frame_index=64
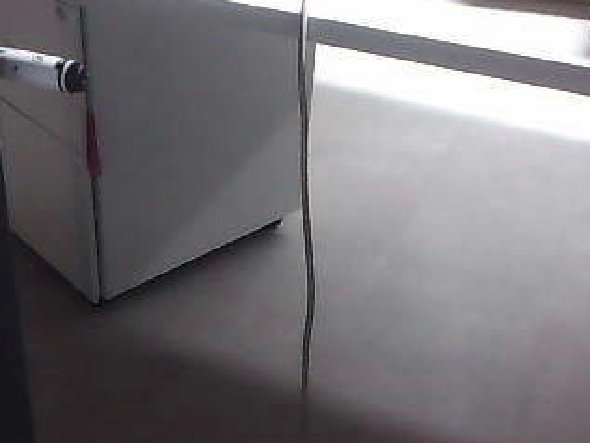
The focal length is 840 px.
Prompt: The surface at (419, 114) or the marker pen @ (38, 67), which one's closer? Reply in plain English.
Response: Weighing the marker pen @ (38, 67) against the surface at (419, 114) for camera distance, the nearer is the marker pen @ (38, 67).

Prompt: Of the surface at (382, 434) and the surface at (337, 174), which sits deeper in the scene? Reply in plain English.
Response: For the surface at (382, 434) versus the surface at (337, 174), the deeper object is the surface at (337, 174).

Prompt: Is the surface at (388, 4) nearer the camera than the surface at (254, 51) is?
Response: Yes

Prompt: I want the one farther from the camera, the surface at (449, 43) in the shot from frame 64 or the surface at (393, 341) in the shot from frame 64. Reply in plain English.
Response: Of the surface at (449, 43) in the shot from frame 64 and the surface at (393, 341) in the shot from frame 64, the one with the larger depth is the surface at (393, 341) in the shot from frame 64.

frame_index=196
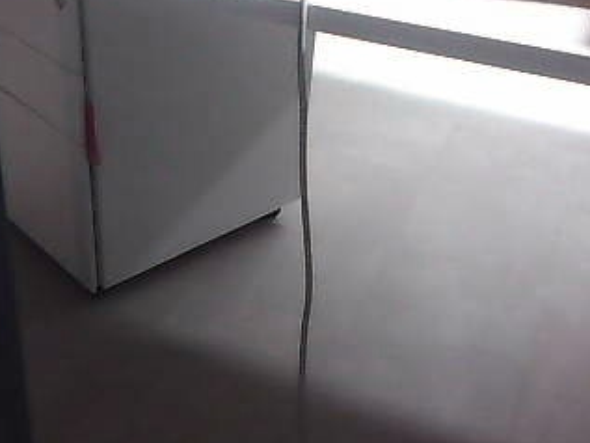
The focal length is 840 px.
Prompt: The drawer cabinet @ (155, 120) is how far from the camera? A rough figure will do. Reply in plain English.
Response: Along the camera's viewing axis, the drawer cabinet @ (155, 120) is 1.4 metres out.

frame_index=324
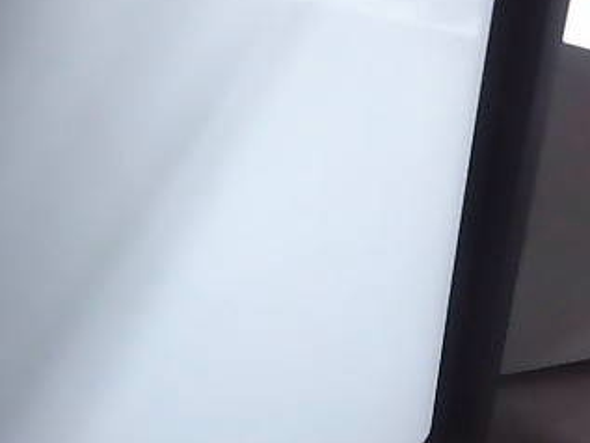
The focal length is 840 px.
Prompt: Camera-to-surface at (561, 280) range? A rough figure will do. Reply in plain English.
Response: The photo places the surface at (561, 280) at a depth of 1.5 metres.

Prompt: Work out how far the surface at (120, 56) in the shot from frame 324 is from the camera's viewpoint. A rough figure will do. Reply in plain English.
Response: The surface at (120, 56) in the shot from frame 324 appears at a camera distance of 0.2 metres.

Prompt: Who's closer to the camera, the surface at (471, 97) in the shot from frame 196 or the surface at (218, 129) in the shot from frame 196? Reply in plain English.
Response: Looking at the surface at (471, 97) in the shot from frame 196 and the surface at (218, 129) in the shot from frame 196, the camera sits closer to the surface at (218, 129) in the shot from frame 196.

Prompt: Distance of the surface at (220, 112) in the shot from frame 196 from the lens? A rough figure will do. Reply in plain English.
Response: Relative to the camera, the surface at (220, 112) in the shot from frame 196 sits at a depth of 1.6 metres.

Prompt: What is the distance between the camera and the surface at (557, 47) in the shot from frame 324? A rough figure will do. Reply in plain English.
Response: The surface at (557, 47) in the shot from frame 324 has a depth from the camera of 0.4 metres.

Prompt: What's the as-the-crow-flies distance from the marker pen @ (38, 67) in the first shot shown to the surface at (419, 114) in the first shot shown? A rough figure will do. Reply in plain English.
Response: Straight-line distance, the marker pen @ (38, 67) in the first shot shown to the surface at (419, 114) in the first shot shown: 2.0 metres.

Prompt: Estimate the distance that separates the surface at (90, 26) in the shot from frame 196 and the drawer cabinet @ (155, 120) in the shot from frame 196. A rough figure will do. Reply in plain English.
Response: The 3D distance between the surface at (90, 26) in the shot from frame 196 and the drawer cabinet @ (155, 120) in the shot from frame 196 comes to 0.2 metres.

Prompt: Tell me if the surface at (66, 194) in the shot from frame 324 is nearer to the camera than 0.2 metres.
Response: No

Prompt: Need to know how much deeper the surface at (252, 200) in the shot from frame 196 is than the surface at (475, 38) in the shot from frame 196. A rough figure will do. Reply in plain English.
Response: The surface at (252, 200) in the shot from frame 196 is farther from the camera than the surface at (475, 38) in the shot from frame 196 by 1.0 metres.

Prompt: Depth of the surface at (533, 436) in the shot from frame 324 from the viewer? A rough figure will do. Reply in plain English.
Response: The scene depth at the surface at (533, 436) in the shot from frame 324 is 1.4 metres.

